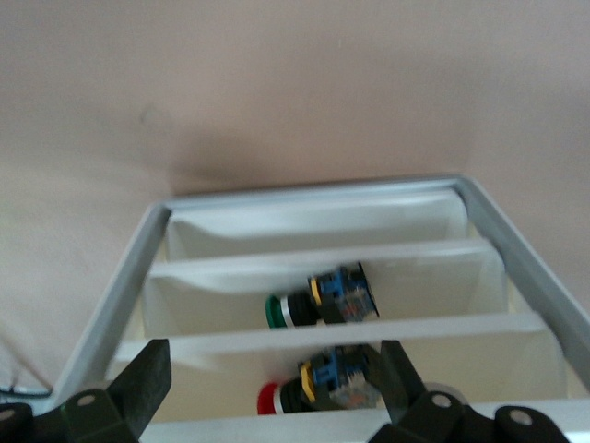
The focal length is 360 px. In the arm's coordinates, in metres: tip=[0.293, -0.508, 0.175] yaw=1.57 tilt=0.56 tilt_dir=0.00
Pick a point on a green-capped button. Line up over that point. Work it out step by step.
Green-capped button: at (322, 301)
Going straight down, the gripper lands at: (283, 169)
Error right in the image ≈ 0.028 m
Error up in the image ≈ -0.045 m
Image right, in the arm's axes = (cos(yaw), sin(yaw)) = (cos(1.57), sin(1.57)) = (0.001, 1.000)
Image up, in the arm's axes = (-sin(yaw), cos(yaw)) = (-1.000, 0.001)
Move = error right × image right + error up × image up = 0.028 × (0.001, 1.000) + (-0.045) × (-1.000, 0.001) = (0.045, 0.028) m
New position = tip + move = (0.293, -0.508) + (0.045, 0.028) = (0.338, -0.480) m
Length of the move = √(0.045² + 0.028²) = 0.053 m
Lined up already (within 0.02 m)? 0.053 ≥ 0.02, so no
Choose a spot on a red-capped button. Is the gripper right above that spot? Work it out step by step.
Red-capped button: at (313, 387)
Going straight down, the gripper lands at: (283, 169)
Error right in the image ≈ 0.019 m
Error up in the image ≈ -0.047 m
Image right, in the arm's axes = (cos(yaw), sin(yaw)) = (cos(1.57), sin(1.57)) = (0.001, 1.000)
Image up, in the arm's axes = (-sin(yaw), cos(yaw)) = (-1.000, 0.001)
Move = error right × image right + error up × image up = 0.019 × (0.001, 1.000) + (-0.047) × (-1.000, 0.001) = (0.047, 0.019) m
New position = tip + move = (0.293, -0.508) + (0.047, 0.019) = (0.340, -0.489) m
Length of the move = √(0.047² + 0.019²) = 0.051 m
Lined up (within 0.02 m)? 0.051 ≥ 0.02, so no
